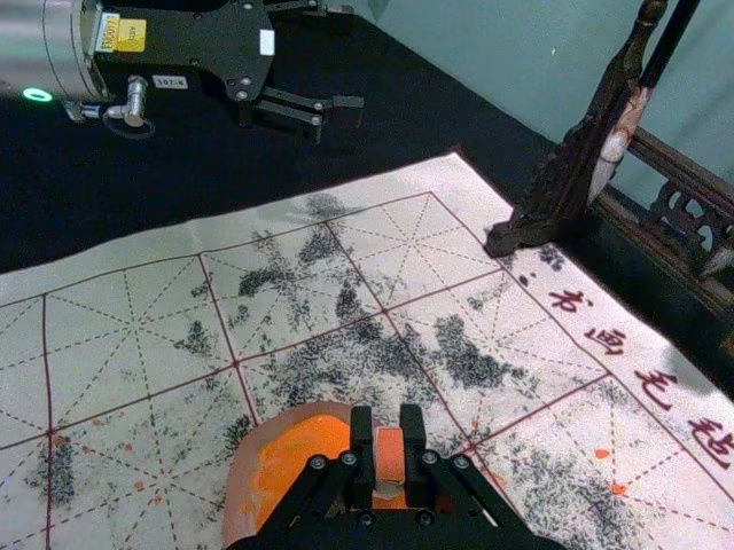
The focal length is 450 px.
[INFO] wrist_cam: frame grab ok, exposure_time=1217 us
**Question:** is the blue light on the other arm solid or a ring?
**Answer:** It's a green ring, not blue.

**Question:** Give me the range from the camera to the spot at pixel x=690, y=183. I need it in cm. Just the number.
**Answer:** 23.3

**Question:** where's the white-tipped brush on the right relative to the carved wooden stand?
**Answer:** It's hanging tip-down beside the stand's carved upright.

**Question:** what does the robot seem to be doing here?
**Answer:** It looks like it's rubbing or grinding a small orange-red stick in a dish with orange colour in it.

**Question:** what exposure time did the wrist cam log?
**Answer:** The wrist cam logged an exposure time of 1217 us.

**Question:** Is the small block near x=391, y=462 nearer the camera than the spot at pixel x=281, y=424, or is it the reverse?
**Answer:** small block near x=391, y=462

